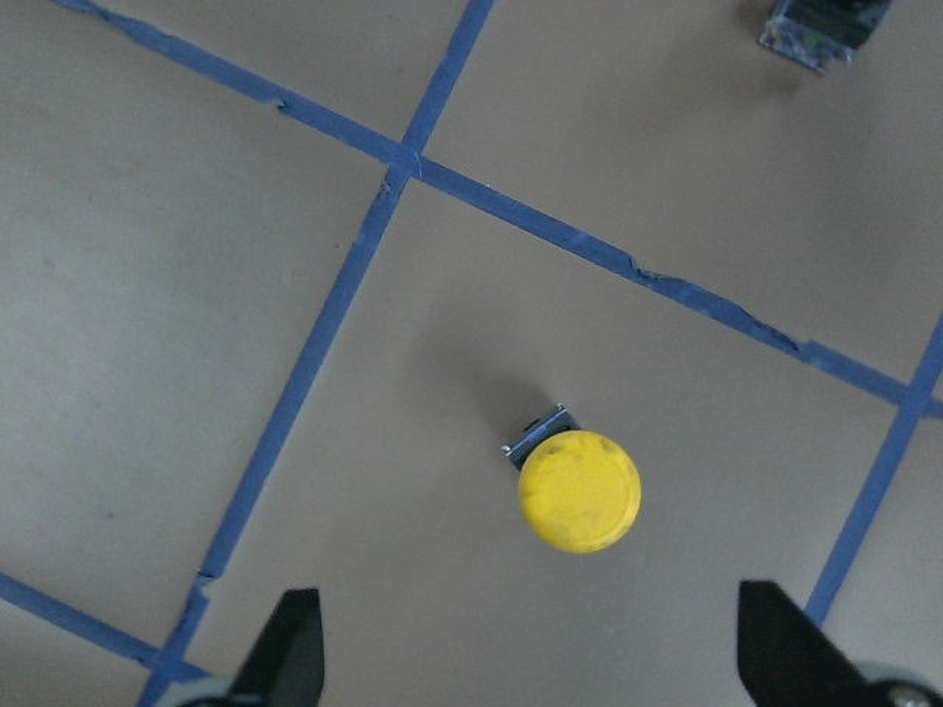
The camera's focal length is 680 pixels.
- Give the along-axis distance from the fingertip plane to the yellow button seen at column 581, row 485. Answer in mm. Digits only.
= 54
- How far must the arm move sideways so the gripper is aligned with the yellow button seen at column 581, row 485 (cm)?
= right 2.1
